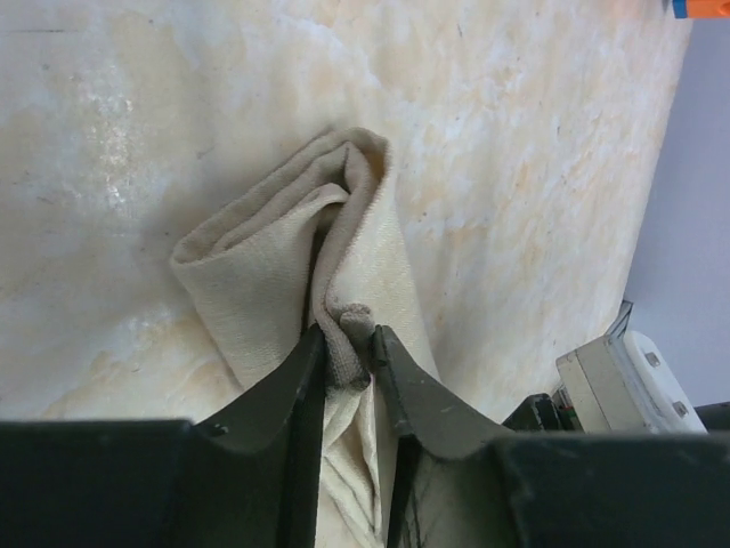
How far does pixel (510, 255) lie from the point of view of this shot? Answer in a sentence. Pixel (510, 255) appears at a camera distance of 34.8 cm.
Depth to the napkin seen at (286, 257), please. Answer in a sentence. The napkin seen at (286, 257) is at a depth of 15.0 cm.
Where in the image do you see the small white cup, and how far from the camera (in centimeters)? I'd need a view that shows the small white cup, and this one doesn't.
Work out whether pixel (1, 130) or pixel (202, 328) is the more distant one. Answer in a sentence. Comparing how far pixel (1, 130) and pixel (202, 328) are from the camera, the farther is pixel (202, 328).
